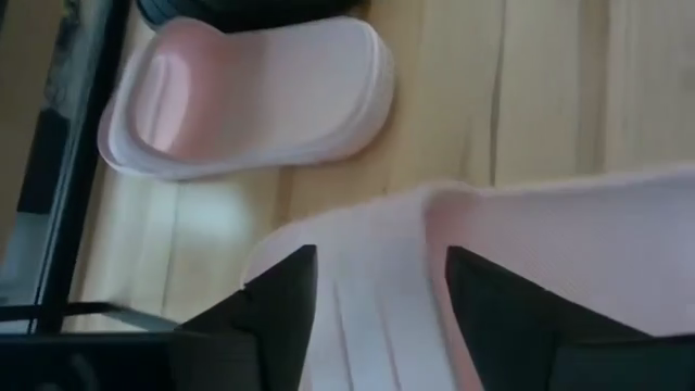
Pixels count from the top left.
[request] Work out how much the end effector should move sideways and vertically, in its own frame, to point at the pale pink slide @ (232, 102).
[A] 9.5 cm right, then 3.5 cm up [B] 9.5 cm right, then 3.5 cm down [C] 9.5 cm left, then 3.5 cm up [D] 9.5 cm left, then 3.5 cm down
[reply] C
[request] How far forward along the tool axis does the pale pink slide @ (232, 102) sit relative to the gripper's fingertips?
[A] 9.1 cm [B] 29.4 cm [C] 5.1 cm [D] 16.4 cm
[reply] D
